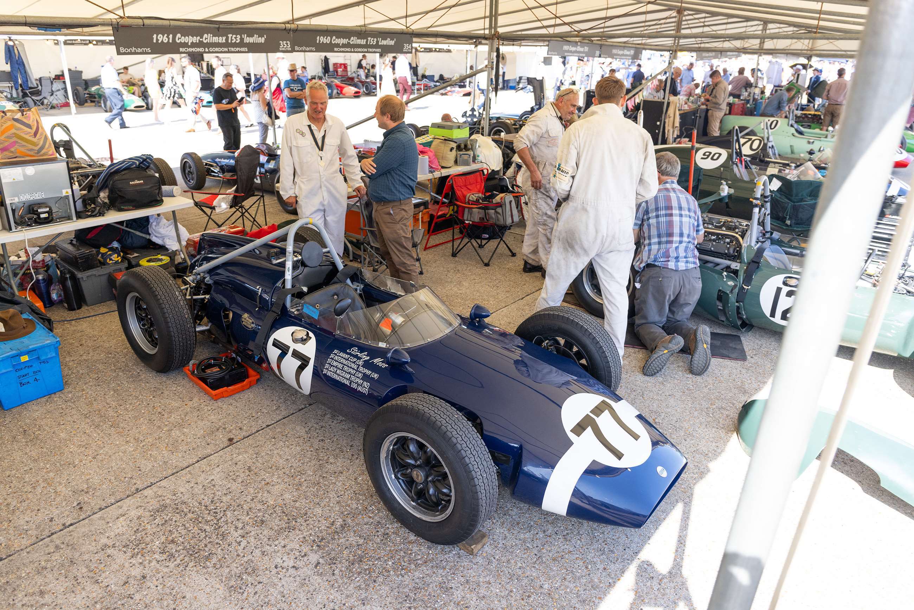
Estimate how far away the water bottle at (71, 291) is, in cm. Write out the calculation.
Endpoints: (65, 266), (75, 310)
True span ≈ 37.3 cm
Span in the image = sqrt((75 - 65)^2 + (310 - 266)^2) = 45 px
Focal length ≈ 620 px
Distance from the camera = focal length * true span / span in the image = 620 * 37.3 / 45 = 513.9 cm
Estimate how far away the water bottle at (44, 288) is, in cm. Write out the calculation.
Endpoints: (40, 269), (44, 307)
True span ≈ 31.8 cm
Span in the image = sqrt((44 - 40)^2 + (307 - 269)^2) = 38 px
Distance from the camera = focal length * true span / span in the image = 620 * 31.8 / 38 = 518.8 cm
